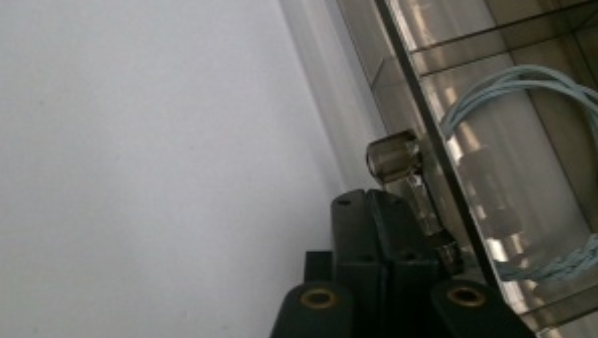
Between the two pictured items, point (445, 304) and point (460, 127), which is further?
point (460, 127)

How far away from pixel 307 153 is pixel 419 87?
0.036 m

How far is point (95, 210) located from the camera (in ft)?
0.376

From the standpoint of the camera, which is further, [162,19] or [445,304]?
[162,19]

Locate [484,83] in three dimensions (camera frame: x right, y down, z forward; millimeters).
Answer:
(55, -25, 127)

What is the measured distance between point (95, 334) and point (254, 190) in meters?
0.052

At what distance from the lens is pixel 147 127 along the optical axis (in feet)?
0.395

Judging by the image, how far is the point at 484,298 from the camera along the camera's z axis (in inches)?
2.47

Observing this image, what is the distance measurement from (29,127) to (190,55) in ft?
0.150

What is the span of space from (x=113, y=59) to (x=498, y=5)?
0.371ft

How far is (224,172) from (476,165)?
0.070 meters

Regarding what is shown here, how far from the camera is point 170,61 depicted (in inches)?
4.93

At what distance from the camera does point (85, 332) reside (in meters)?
0.107

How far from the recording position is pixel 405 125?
0.407 feet

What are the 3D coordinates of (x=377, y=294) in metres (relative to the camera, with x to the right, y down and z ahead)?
(0.013, 0.020, 0.069)

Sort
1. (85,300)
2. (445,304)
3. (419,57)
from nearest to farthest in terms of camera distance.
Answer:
(445,304), (85,300), (419,57)

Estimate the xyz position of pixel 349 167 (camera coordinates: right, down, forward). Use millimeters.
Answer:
(14, 0, 120)

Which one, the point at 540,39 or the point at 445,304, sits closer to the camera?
the point at 445,304

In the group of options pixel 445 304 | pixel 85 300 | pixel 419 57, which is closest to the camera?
pixel 445 304

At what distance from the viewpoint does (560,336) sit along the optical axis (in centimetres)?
11.2

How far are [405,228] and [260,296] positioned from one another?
0.049 metres

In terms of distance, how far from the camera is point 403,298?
0.068 m

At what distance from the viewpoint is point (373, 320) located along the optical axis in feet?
0.227
